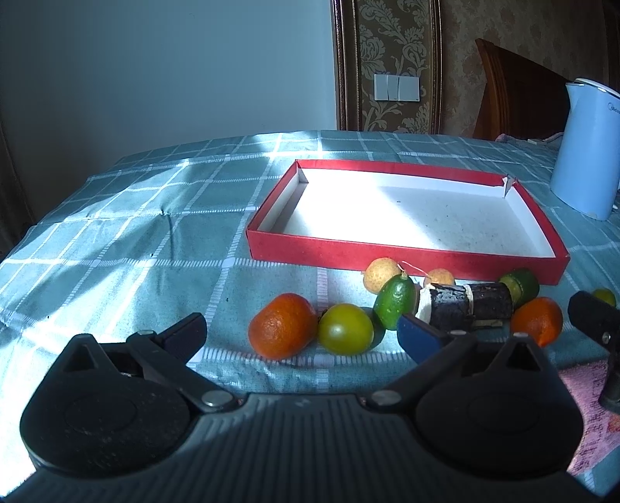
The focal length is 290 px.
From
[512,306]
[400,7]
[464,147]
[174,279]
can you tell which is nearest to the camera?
[512,306]

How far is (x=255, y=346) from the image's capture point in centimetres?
16.8

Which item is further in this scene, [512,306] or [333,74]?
[333,74]

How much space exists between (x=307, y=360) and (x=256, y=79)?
2.754 ft

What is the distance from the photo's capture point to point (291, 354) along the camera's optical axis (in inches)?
6.57

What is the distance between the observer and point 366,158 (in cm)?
49.2

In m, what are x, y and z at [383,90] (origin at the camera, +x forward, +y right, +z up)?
(0.807, 0.263, 0.497)

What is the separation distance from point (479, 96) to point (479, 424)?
1316mm

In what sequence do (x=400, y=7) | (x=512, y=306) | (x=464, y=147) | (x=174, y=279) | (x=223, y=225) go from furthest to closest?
1. (x=400, y=7)
2. (x=464, y=147)
3. (x=223, y=225)
4. (x=174, y=279)
5. (x=512, y=306)

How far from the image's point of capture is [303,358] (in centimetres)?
18.2

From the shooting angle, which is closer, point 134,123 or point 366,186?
point 366,186

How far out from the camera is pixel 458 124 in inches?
38.60

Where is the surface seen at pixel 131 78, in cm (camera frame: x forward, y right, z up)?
(68.5, -53.6, 52.7)

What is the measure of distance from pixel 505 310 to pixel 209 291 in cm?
23.6

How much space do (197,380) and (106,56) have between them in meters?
1.03

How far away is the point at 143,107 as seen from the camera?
0.75 meters

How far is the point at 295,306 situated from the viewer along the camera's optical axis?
17.0 cm

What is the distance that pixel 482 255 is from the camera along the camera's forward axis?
0.668 ft

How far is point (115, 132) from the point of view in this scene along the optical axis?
2.515 feet

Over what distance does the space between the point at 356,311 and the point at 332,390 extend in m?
0.05

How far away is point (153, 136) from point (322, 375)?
0.93 m

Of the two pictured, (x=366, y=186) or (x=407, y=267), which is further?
(x=366, y=186)

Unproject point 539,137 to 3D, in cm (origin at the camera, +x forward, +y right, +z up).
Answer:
(95.3, 113.2, 51.2)
